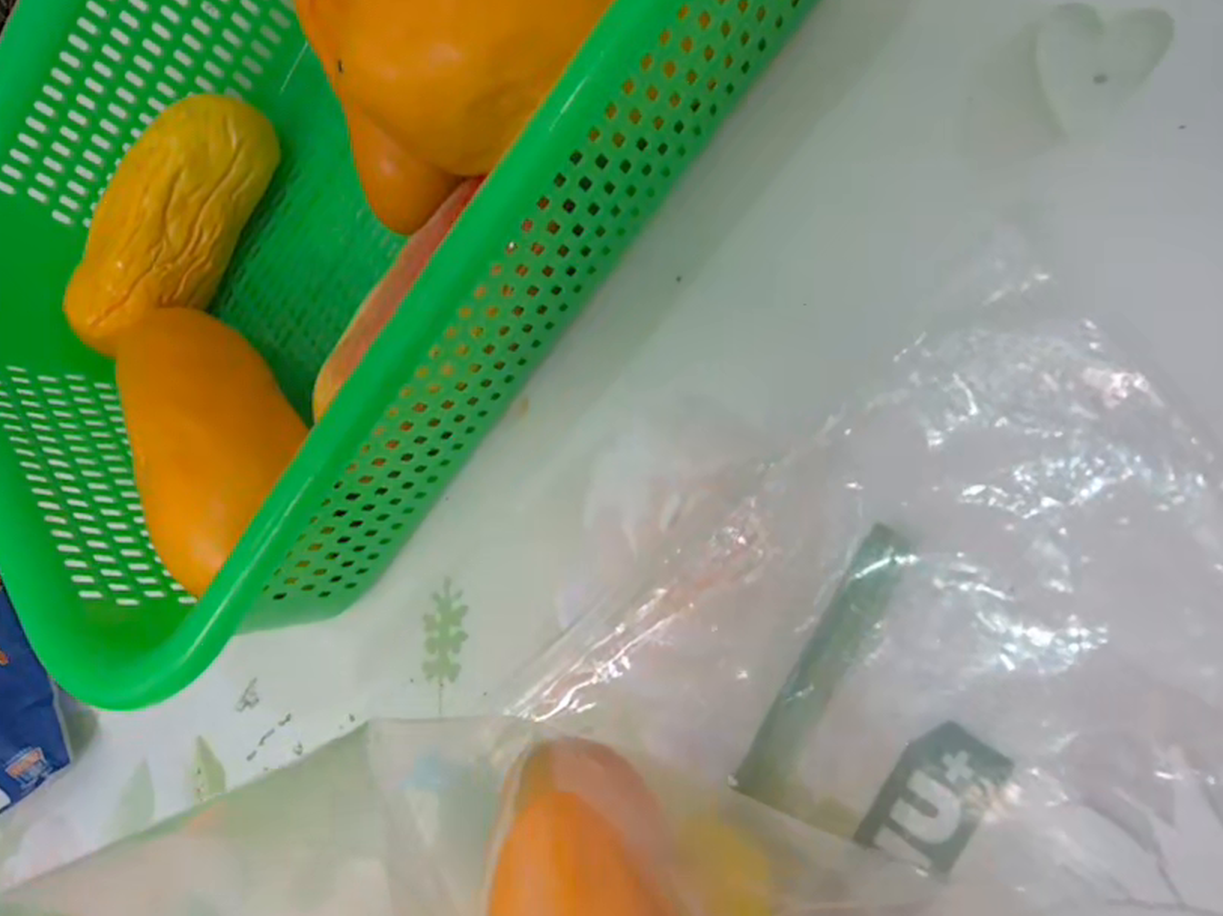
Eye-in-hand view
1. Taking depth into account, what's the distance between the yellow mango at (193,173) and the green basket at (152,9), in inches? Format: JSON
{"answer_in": 2.5}
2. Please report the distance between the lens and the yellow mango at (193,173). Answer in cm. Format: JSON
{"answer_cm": 41.4}
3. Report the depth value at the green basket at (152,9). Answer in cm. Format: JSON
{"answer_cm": 41.1}
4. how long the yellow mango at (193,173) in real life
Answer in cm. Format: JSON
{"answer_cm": 11.5}
